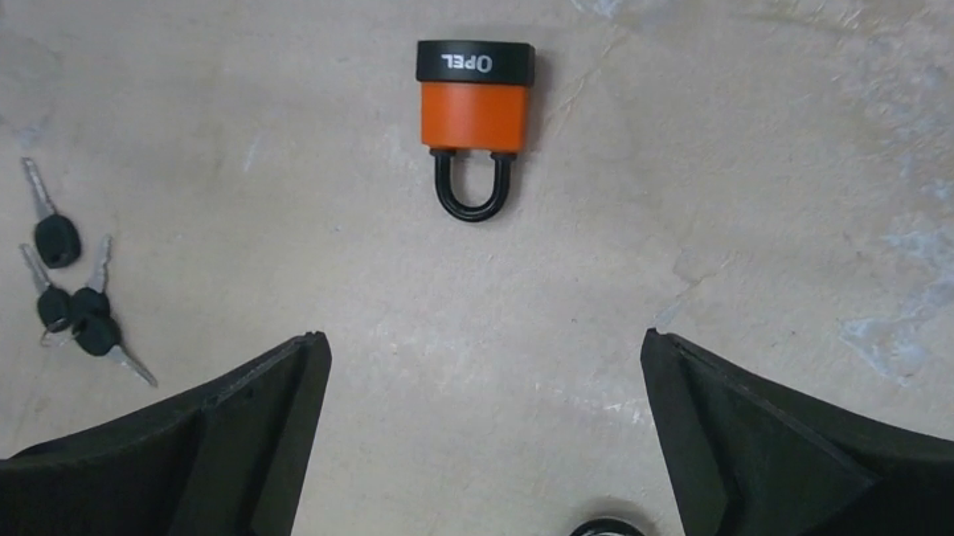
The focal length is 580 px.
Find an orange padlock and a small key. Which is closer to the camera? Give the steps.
Orange padlock: at (473, 72), depth ≈ 21.9 cm
Small key: at (56, 230), depth ≈ 30.7 cm
Comparison: 21.9 < 30.7
Answer: orange padlock
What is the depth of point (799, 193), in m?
0.217
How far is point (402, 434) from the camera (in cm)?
27.1
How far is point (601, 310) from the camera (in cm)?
24.1
